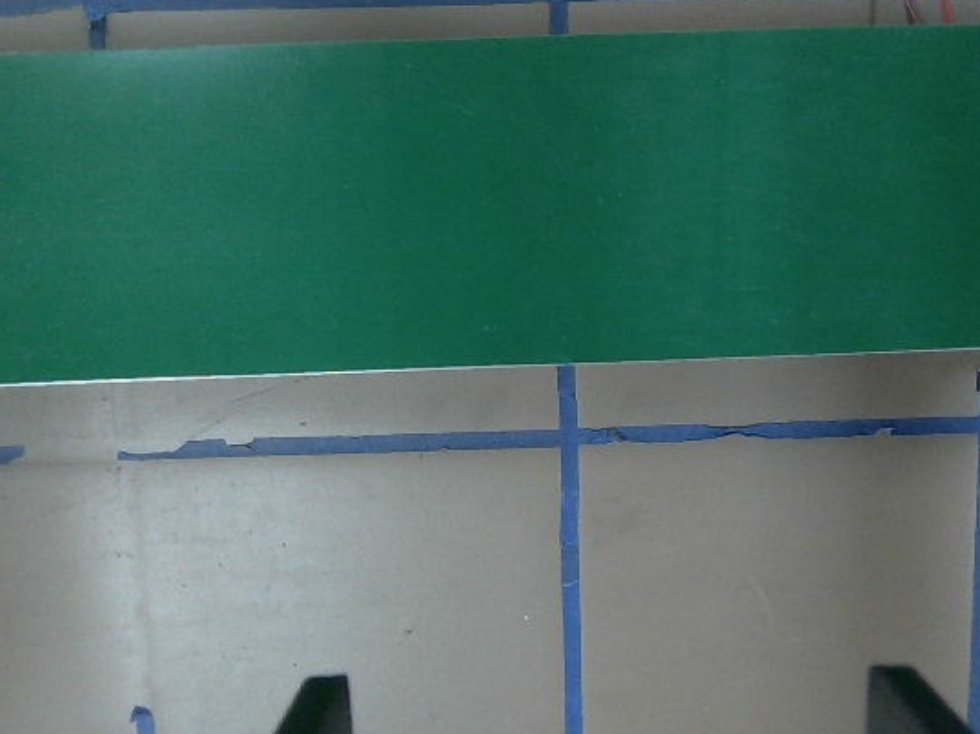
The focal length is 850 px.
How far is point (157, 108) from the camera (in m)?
0.387
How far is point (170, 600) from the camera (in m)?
0.480
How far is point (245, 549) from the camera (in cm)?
47.8
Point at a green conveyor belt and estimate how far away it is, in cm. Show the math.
Location: (786, 192)
Opposite edges: (531, 38), (542, 360)
Span in pixels = sqrt((542 - 531)^2 + (360 - 38)^2) = 322 px
True span: about 14.7 cm
Depth = focal length * true span / span in pixels = 850 * 14.7 / 322 = 38.8 cm
